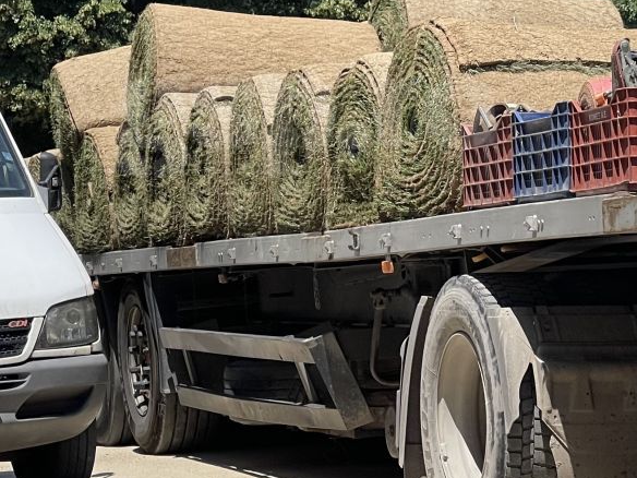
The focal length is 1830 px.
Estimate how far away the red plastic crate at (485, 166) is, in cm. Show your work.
Edges: (486, 111), (487, 208)
Real size ≈ 34.2 cm
Size in the image = √((487 - 486)² + (208 - 111)²) = 97 px
Distance from the camera = focal length × real size / size in the image = 1830 × 34.2 / 97 = 645.2 cm
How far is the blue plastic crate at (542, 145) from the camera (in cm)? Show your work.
Edges: (559, 102), (560, 196)
Real size ≈ 31.4 cm
Size in the image = √((560 - 559)² + (196 - 102)²) = 94 px
Distance from the camera = focal length × real size / size in the image = 1830 × 31.4 / 94 = 611.3 cm
